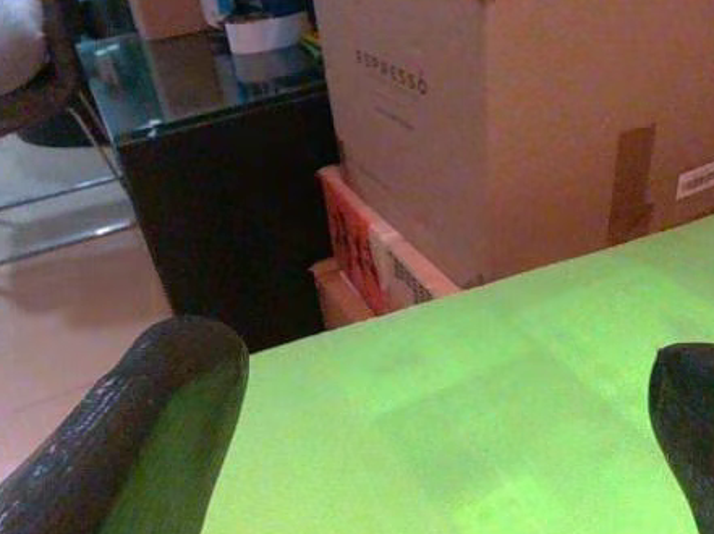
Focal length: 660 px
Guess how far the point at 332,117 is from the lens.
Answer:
Its depth is about 33.5 in.
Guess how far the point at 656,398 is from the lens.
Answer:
Its depth is about 3.8 in.
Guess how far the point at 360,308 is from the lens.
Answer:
Its depth is about 33.5 in.
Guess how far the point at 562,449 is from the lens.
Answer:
Its depth is about 13.1 in.
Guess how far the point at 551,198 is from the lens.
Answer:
Its depth is about 21.8 in.
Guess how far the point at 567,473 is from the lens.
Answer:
Its depth is about 12.5 in.
